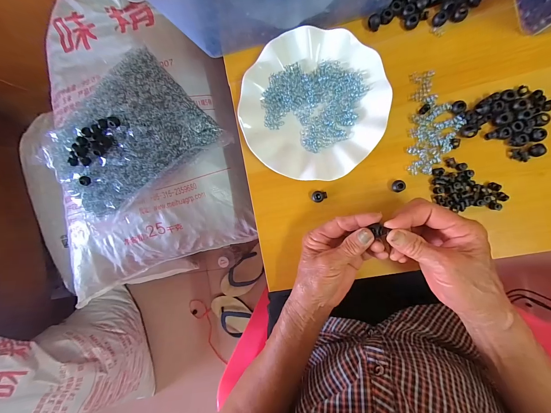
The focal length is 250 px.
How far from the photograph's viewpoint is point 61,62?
0.475 meters

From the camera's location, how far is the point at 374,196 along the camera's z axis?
12.96 inches

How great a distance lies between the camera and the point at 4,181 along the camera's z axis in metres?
0.791

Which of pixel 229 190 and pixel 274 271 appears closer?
pixel 274 271

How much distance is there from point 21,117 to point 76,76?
0.676 meters

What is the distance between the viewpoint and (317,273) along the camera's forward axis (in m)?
0.278

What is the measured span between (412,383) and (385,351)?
0.123 feet

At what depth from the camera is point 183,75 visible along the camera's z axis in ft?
1.496

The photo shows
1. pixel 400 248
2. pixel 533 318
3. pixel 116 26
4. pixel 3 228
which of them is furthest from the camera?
pixel 3 228

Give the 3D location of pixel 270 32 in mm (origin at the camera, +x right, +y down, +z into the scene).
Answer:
(-6, -222, 318)

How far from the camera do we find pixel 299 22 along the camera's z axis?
30.7cm

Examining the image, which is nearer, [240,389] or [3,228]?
[240,389]

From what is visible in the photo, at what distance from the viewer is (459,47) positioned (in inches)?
12.12

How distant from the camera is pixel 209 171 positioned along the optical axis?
0.452 m

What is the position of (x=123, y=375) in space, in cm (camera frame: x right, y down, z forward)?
(-44.8, 49.5, 73.3)

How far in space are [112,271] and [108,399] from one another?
498 millimetres

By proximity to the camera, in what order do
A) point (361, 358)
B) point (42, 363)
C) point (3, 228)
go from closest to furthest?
point (361, 358)
point (42, 363)
point (3, 228)

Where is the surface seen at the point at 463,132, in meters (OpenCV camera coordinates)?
(0.228, -0.090, 0.303)

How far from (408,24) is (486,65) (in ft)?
0.354

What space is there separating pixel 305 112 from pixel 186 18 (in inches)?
6.67

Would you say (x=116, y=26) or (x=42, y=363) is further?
(x=42, y=363)

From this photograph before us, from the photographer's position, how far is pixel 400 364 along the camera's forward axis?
0.934 ft

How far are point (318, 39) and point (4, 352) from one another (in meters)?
0.885
